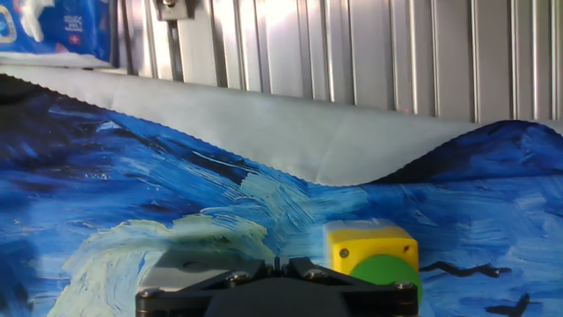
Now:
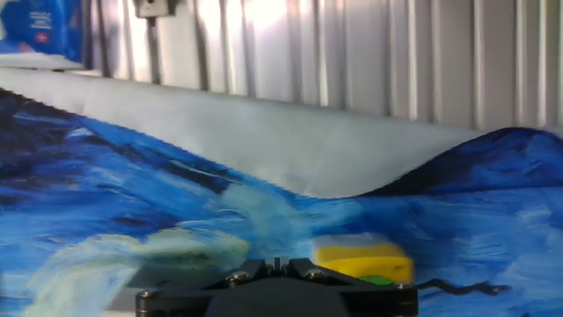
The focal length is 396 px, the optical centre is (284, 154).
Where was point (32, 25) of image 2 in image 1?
[65, 27]
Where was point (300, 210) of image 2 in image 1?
[312, 197]
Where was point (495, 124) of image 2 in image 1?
[492, 117]
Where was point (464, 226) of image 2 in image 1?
[465, 212]
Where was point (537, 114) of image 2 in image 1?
[532, 107]
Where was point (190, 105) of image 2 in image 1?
[209, 100]
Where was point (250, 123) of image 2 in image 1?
[264, 117]
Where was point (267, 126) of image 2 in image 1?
[280, 119]
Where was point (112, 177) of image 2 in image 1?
[138, 166]
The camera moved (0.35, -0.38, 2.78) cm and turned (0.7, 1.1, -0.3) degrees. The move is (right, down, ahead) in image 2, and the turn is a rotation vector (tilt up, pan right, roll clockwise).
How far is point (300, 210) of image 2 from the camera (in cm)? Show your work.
Match in image 1: (312, 197)
Lens distortion: small
With the camera's turn undone = (312, 197) rotated by (-0.7, -1.1, 0.3) degrees = (304, 202)
Parallax in y = 202 - 210 = -8 px, too small to triangulate
Estimated depth ≈ 35.7 cm
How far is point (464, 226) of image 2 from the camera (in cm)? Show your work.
Match in image 1: (465, 212)
Lens distortion: small
With the camera's turn undone = (465, 212) rotated by (-0.7, -1.1, 0.3) degrees = (456, 217)
Parallax in y = 217 - 226 = -9 px, too small to triangulate
Estimated depth ≈ 36.8 cm
